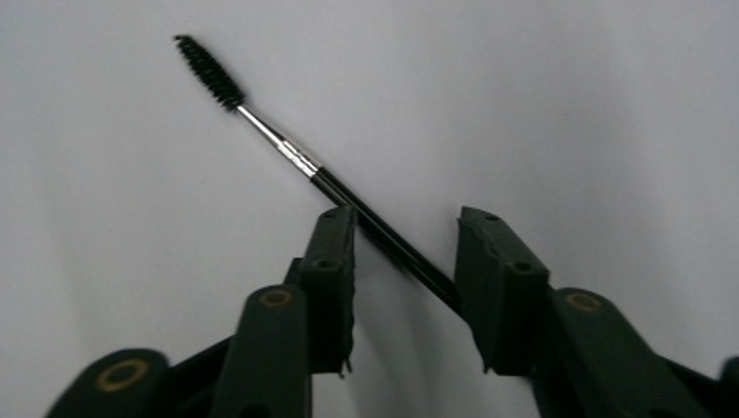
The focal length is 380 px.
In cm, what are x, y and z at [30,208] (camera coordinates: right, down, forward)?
(-9.9, 0.0, 11.0)

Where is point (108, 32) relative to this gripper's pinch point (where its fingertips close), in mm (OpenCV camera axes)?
(-87, -60, 0)

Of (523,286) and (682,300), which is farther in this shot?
(682,300)

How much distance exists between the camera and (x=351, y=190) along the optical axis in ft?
0.358

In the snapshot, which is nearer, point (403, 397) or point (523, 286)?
point (523, 286)

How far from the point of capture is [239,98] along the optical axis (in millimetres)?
110

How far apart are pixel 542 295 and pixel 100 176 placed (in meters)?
0.120

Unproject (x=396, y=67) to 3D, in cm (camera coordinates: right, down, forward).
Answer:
(0.8, -4.2, 11.1)

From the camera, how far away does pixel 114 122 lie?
0.111 m

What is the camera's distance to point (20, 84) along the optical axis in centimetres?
11.2

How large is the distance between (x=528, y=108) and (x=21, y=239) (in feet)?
0.500

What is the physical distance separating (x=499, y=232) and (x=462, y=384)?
0.175 feet

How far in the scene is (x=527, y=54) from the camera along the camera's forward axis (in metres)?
0.111

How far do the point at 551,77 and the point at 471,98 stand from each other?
2.4 cm

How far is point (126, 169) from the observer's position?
0.110 meters

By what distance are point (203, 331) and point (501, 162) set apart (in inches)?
3.86

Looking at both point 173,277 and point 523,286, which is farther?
point 173,277

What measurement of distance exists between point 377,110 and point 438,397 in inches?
3.29

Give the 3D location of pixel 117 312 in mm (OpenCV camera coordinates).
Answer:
(-72, 30, 108)

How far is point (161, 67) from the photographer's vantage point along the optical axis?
11.2 cm

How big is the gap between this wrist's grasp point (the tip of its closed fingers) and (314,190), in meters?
0.027

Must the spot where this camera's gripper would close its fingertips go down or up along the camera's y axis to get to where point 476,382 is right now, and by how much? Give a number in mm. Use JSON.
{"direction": "down", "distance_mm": 42}

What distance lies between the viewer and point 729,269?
107 mm

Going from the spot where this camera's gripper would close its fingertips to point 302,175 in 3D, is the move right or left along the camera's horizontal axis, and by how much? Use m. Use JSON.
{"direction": "left", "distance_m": 0.028}

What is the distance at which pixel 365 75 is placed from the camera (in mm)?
111
